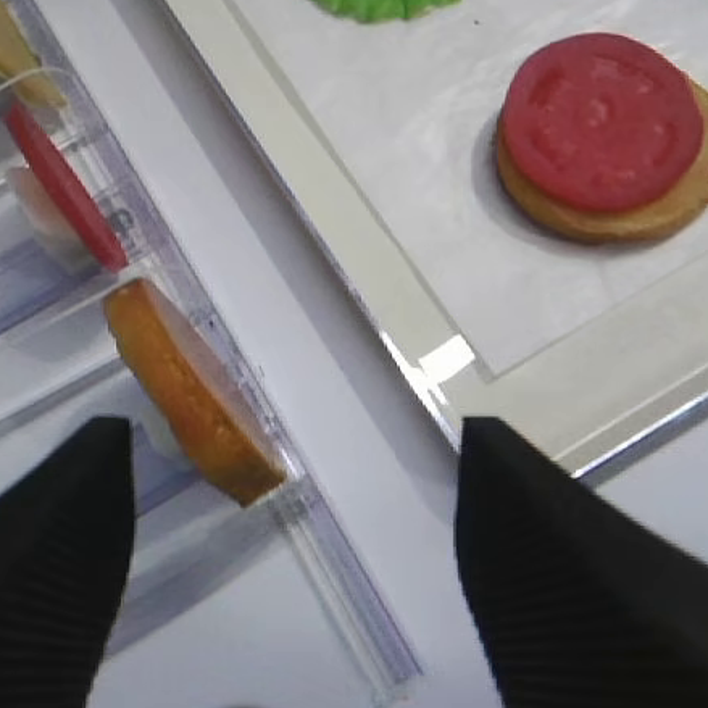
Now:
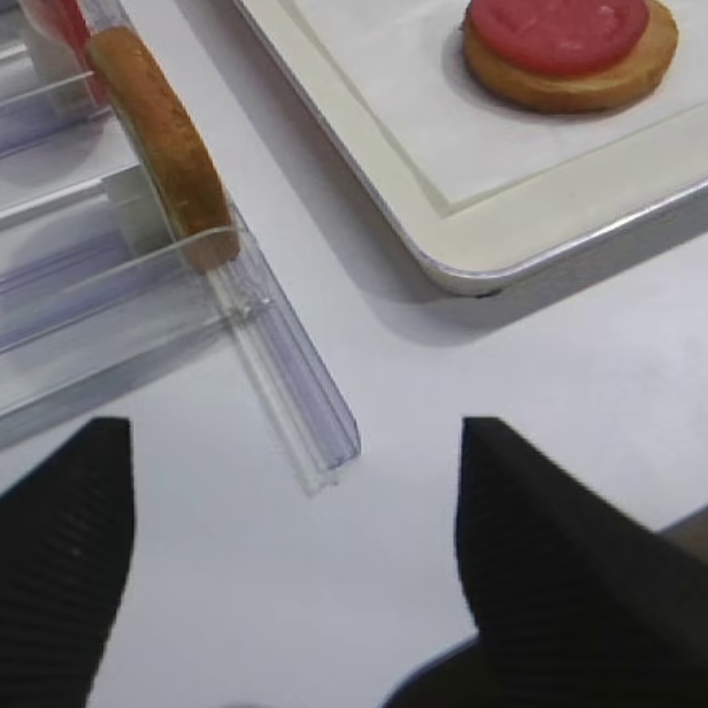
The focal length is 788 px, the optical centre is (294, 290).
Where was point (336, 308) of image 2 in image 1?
[386, 501]
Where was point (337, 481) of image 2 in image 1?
[407, 695]
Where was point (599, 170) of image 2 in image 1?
[647, 317]
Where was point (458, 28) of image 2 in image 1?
[490, 131]
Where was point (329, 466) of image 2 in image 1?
[397, 681]
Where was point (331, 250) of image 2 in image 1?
[375, 429]
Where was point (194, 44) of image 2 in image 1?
[200, 158]
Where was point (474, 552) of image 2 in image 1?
on the gripper
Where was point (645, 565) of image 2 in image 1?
on the gripper
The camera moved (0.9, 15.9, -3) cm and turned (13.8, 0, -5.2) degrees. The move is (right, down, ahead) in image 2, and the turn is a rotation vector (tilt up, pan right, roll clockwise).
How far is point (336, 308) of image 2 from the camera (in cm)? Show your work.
Match in image 1: (386, 501)
Lens distortion: small
With the camera's turn undone = (386, 501) rotated by (-13.8, 0, 5.2) degrees = (365, 731)
Parallax in y = 731 - 308 = 423 px
Pixels from centre = 731 - 290 = 441 px
Depth = (focal length × move down - pixels from centre × move ahead) / parallax = (788 × 15.9 - 441 × (-3)) / 423 = (12529.2 - (-1323)) / 423 = 13852.2 / 423 = 32.7 cm
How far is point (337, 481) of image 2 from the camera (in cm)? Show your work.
Match in image 1: (407, 695)
Lens distortion: small
With the camera's turn undone = (407, 695) rotated by (-13.8, 0, 5.2) degrees = (374, 986)
Parallax in y = 986 - 481 = 505 px
Pixels from centre = 986 - 290 = 696 px
Depth = (focal length × move down - pixels from centre × move ahead) / parallax = (788 × 15.9 - 696 × (-3)) / 505 = (12529.2 - (-2088)) / 505 = 14617.2 / 505 = 28.9 cm
